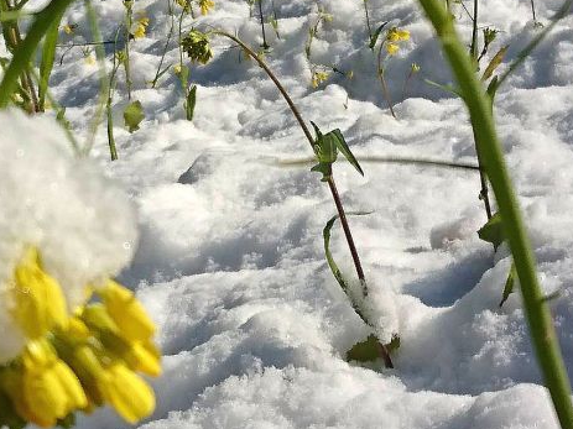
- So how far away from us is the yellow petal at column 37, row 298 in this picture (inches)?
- 11.5 in
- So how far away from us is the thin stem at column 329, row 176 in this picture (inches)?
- 24.0 in
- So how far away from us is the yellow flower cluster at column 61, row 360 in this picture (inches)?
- 12.1 in
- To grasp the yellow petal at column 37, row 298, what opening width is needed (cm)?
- 1.0 cm
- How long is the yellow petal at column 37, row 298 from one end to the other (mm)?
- 17 mm
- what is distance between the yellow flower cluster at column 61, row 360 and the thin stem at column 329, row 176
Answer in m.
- 0.317 m
